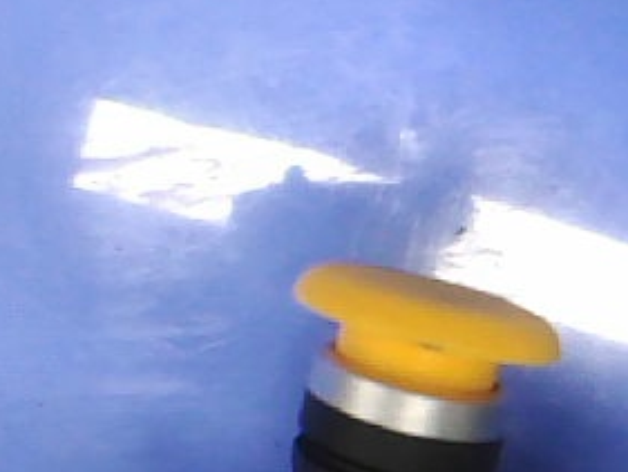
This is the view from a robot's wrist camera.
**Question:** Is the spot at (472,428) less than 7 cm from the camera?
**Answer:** nope

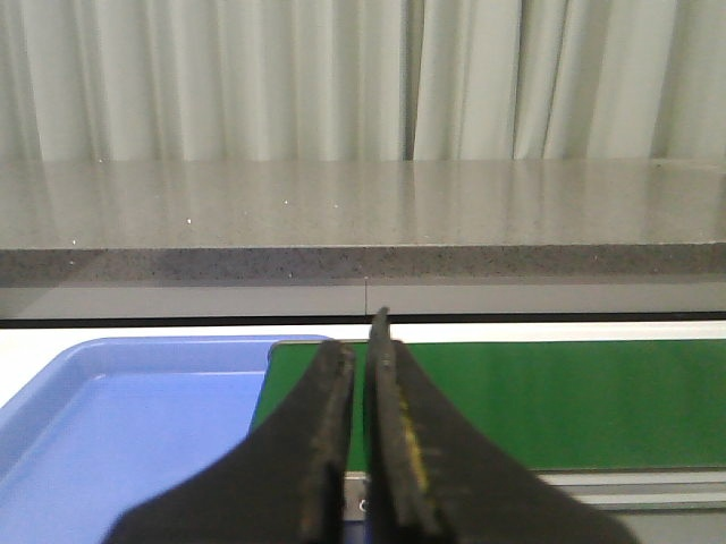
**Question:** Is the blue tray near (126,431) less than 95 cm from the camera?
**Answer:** yep

